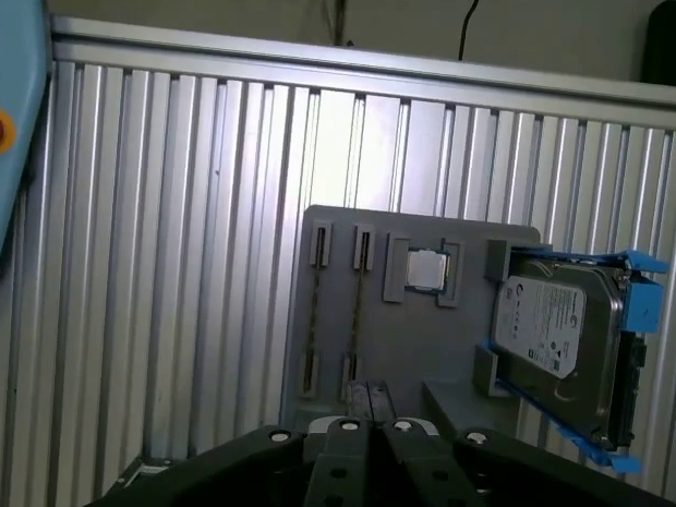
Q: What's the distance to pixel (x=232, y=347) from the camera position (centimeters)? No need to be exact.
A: 37 cm.
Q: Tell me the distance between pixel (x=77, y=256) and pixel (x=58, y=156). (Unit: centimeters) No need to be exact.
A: 9 cm.
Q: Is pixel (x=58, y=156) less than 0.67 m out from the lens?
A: Yes.
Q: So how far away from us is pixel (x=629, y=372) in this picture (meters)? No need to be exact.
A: 0.23 m.
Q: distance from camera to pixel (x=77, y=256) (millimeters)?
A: 365 mm.
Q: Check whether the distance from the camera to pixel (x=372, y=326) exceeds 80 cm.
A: No.
